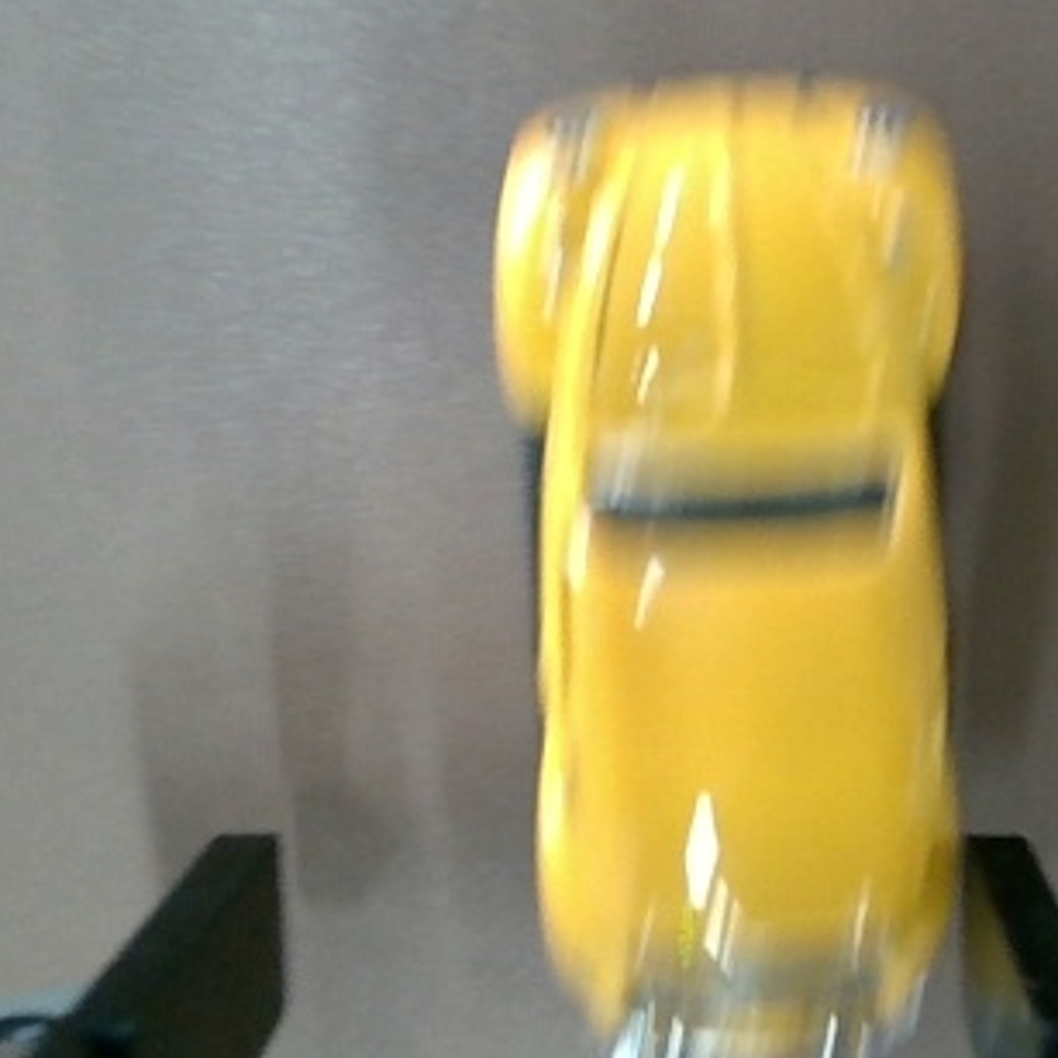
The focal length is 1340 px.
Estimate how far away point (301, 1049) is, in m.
0.162
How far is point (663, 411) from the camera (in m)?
0.119
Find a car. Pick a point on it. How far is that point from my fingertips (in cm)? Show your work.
Where the fingertips would meet: at (622, 875), depth ≈ 16.4 cm
Car: at (732, 601), depth ≈ 11.9 cm
Forward = object depth - fingertip depth = 11.9 - 16.4 = -4.5 cm
Right of the fingertips ≈ 1.3 cm
Down from the fingertips ≈ -4.2 cm
Total distance = sqrt(forward^2 + right^2 + down^2) = sqrt((-4.5)^2 + 1.3^2 + (-4.2)^2) = 6.3 cm
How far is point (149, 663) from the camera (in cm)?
15.4
